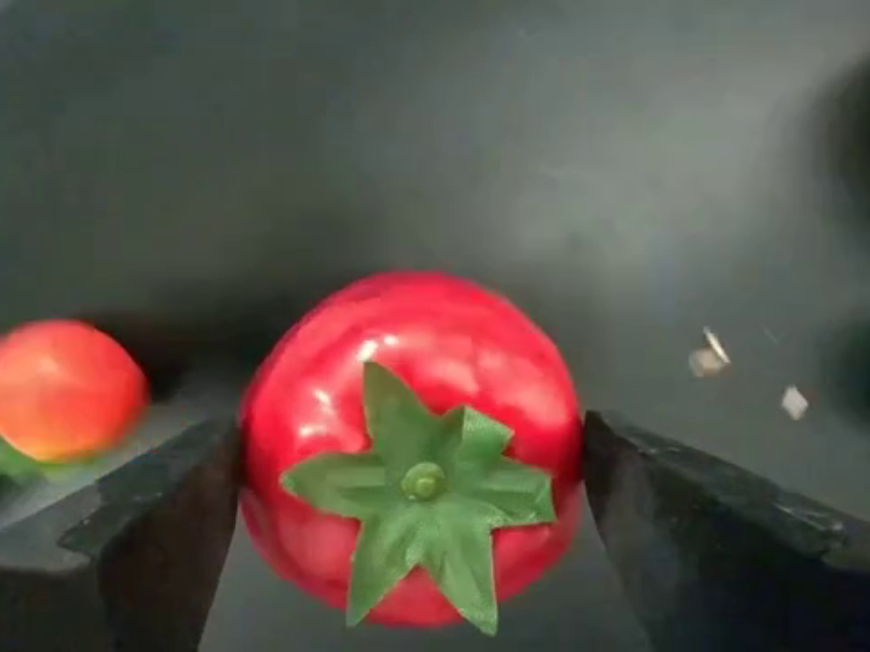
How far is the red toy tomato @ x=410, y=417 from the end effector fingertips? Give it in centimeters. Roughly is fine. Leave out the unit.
2
